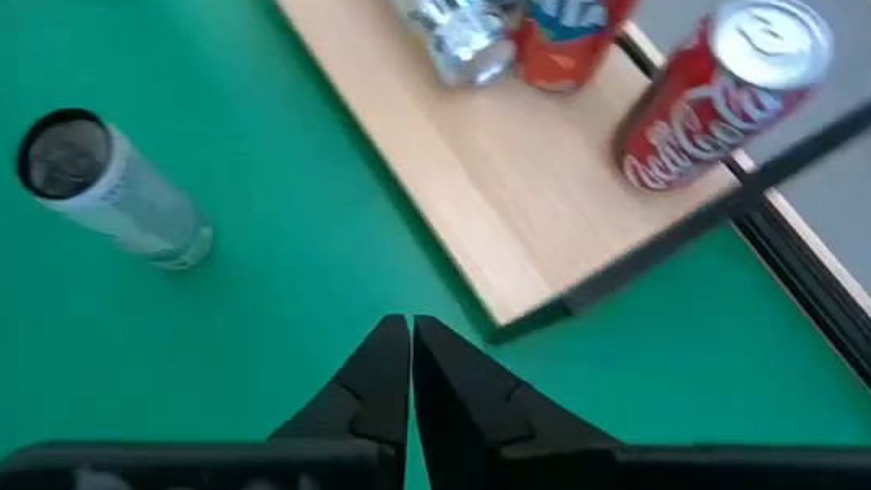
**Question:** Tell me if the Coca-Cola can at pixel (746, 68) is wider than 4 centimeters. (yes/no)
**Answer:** Yes

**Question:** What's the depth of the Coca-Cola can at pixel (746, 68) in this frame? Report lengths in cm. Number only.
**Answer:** 24.6

